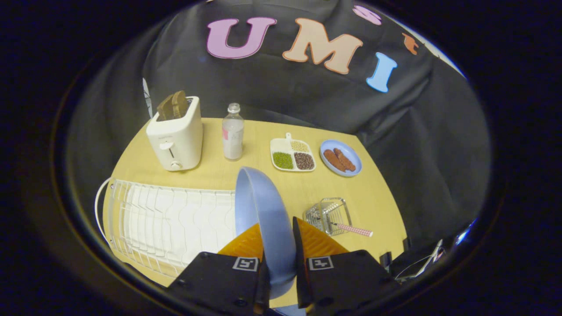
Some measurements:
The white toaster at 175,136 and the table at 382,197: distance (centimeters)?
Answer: Approximately 75 centimeters.
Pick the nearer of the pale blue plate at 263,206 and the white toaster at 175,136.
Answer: The pale blue plate is in front.
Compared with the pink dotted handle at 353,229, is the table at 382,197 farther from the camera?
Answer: yes
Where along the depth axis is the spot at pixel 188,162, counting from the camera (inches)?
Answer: I'd estimate 13 inches.
